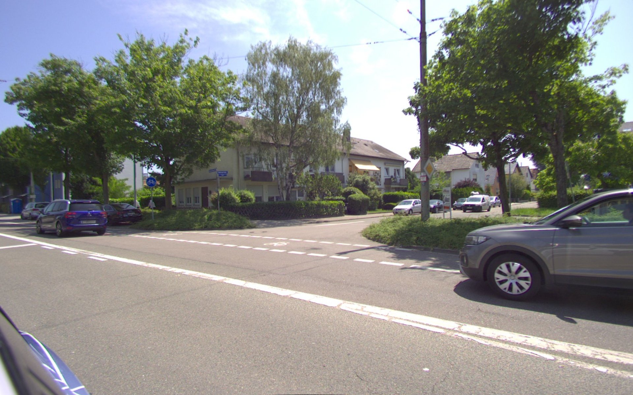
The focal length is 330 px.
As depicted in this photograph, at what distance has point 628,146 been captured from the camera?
25661mm

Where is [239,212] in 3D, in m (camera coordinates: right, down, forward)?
(-5.23, 1.11, 23.79)

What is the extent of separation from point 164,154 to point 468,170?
5919cm

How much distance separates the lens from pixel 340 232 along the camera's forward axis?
16.0 m

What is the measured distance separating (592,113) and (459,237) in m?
9.56

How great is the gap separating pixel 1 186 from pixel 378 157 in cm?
6729

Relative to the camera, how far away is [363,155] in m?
41.2

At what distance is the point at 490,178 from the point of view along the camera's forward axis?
249 ft

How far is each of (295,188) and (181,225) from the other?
15.5 metres

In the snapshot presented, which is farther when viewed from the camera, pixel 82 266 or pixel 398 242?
pixel 398 242

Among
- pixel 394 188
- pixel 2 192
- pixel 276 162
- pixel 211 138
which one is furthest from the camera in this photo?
pixel 2 192

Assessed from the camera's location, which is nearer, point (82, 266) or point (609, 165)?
point (82, 266)

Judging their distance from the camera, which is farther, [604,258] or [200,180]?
[200,180]

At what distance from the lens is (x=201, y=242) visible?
1197cm

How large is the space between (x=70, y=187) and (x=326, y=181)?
109 feet

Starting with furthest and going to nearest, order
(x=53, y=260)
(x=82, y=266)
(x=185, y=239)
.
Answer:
(x=185, y=239), (x=53, y=260), (x=82, y=266)

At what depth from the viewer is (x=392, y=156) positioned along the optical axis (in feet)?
162

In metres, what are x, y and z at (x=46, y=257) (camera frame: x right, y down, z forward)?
(-7.32, 1.65, 9.08)

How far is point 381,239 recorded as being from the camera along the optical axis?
11737 mm

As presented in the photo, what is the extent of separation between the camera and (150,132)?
23.4 m

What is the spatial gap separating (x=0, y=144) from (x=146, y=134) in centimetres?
4912

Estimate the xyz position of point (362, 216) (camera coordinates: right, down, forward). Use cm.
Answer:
(460, 179, 2995)

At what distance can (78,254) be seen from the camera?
944cm
